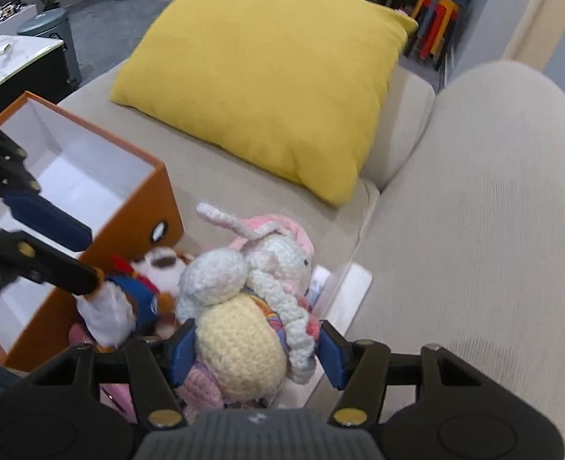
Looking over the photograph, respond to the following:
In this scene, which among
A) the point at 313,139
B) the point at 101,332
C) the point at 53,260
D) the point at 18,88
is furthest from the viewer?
the point at 18,88

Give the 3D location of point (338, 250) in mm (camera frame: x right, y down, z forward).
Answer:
(70, 24, 386)

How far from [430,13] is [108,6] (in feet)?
8.51

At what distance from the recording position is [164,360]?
0.283 feet

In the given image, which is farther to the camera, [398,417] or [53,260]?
[53,260]

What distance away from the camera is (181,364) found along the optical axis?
94 millimetres

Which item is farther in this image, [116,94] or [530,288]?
[116,94]

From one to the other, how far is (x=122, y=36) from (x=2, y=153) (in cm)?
206.4

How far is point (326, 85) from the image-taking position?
1.198 feet

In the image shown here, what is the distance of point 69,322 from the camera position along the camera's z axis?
219mm

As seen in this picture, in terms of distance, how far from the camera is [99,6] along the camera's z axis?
1.93 metres

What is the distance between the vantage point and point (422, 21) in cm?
181.0

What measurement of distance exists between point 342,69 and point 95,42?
1.98m

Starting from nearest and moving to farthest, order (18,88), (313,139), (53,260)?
1. (53,260)
2. (313,139)
3. (18,88)

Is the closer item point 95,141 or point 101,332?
point 101,332

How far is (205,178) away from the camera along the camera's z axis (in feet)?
1.34

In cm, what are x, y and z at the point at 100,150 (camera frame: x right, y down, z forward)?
(-20.3, -9.4, 30.5)

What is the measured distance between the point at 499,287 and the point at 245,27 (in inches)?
17.43

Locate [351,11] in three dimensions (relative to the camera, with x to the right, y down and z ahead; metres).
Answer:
(0.114, -0.346, 0.402)

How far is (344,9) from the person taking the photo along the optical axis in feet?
1.31

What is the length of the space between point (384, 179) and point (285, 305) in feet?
1.34

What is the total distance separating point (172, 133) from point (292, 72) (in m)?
0.21

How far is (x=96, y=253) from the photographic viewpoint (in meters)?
0.22
